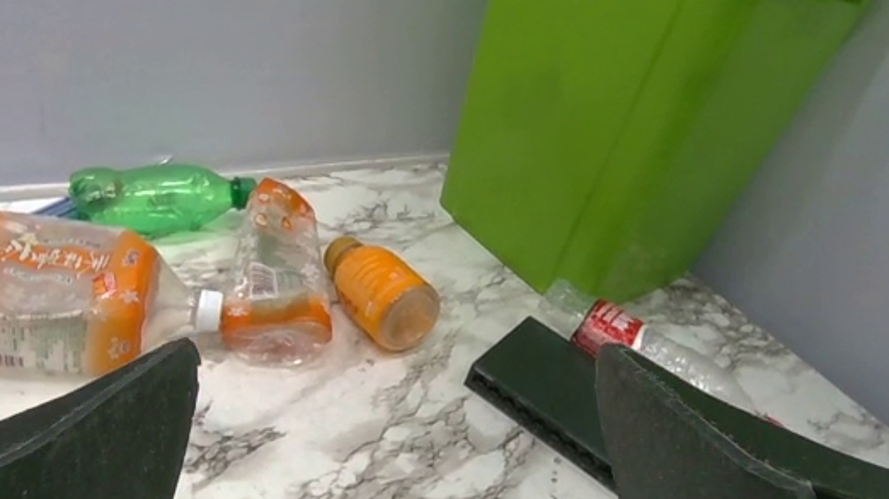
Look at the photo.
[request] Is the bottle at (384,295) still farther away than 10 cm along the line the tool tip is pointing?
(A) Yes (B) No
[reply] (A)
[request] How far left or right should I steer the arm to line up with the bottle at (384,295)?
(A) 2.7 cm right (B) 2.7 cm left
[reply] (B)
